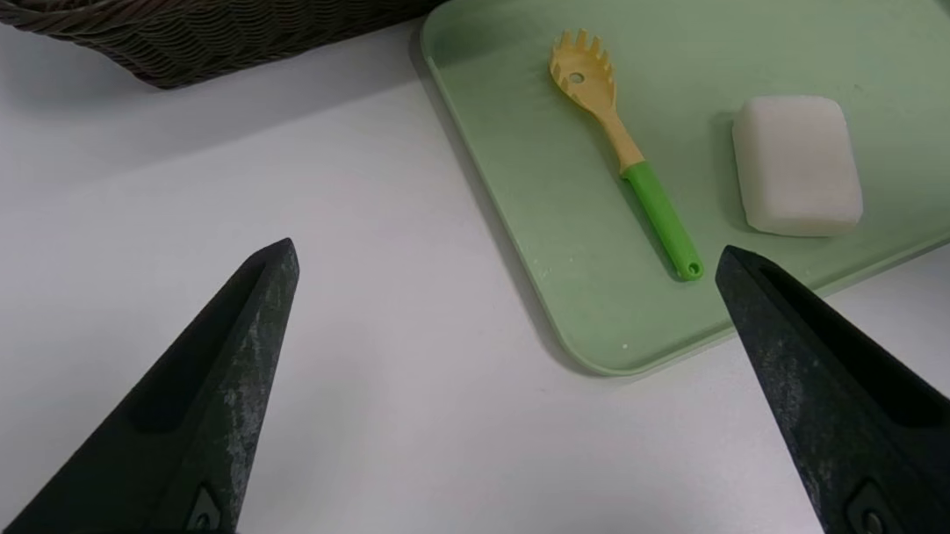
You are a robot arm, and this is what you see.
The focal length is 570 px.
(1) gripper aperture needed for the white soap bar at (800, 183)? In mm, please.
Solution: 63mm.
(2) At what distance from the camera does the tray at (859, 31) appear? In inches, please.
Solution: 15.5in.
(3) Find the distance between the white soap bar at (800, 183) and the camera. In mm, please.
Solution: 317mm.
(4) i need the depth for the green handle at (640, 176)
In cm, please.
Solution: 33.0cm.
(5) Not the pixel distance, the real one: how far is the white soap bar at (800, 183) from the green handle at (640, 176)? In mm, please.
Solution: 88mm.
